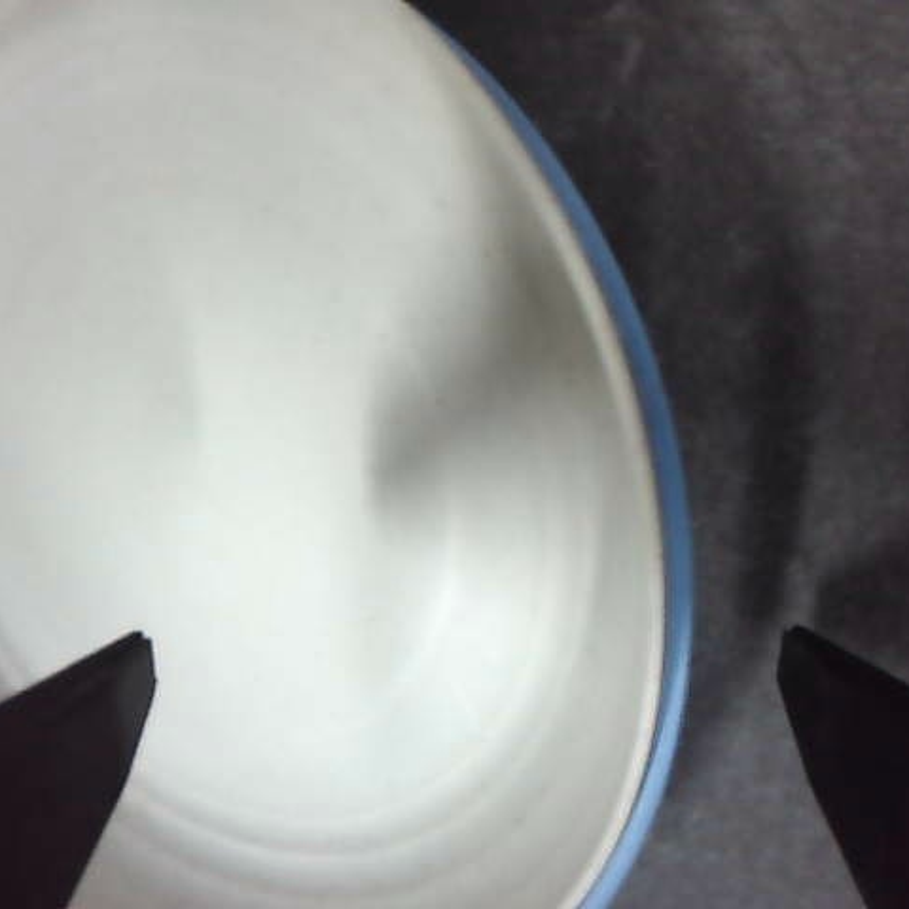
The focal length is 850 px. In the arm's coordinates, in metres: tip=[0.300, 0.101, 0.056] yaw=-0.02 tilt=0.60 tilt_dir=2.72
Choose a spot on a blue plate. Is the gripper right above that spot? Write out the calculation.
Blue plate: at (663, 476)
Where the gripper would land: (540, 614)
Error right in the image ≈ 0.021 m
Error up in the image ≈ 0.026 m
Image right, in the arm's axes = (cos(yaw), sin(yaw)) = (cos(-0.02), sin(-0.02)) = (1.000, -0.020)
Image up, in the arm's axes = (-sin(yaw), cos(yaw)) = (0.020, 1.000)
Move = error right * image right + error up * image up = 0.021 * (1.000, -0.020) + 0.026 * (0.020, 1.000) = (0.022, 0.026) m
Target = tip + move = (0.300, 0.101) + (0.022, 0.026) = (0.322, 0.127) m
Distance to move = sqrt(0.022^2 + 0.026^2) = 0.034 m
Lined up (within 0.02 m)? 0.034 >= 0.02, so no
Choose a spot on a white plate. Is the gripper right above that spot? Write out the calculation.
White plate: at (226, 379)
Where the gripper would land: (540, 614)
Error right in the image ≈ -0.067 m
Error up in the image ≈ 0.037 m
Image right, in the arm's axes = (cos(yaw), sin(yaw)) = (cos(-0.02), sin(-0.02)) = (1.000, -0.020)
Image up, in the arm's axes = (-sin(yaw), cos(yaw)) = (0.020, 1.000)
Move = error right * image right + error up * image up = -0.067 * (1.000, -0.020) + 0.037 * (0.020, 1.000) = (-0.066, 0.038) m
Target = tip + move = (0.300, 0.101) + (-0.066, 0.038) = (0.234, 0.139) m
Distance to move = sqrt((-0.066)^2 + 0.038^2) = 0.076 m
Lined up (within 0.02 m)? 0.076 >= 0.02, so no
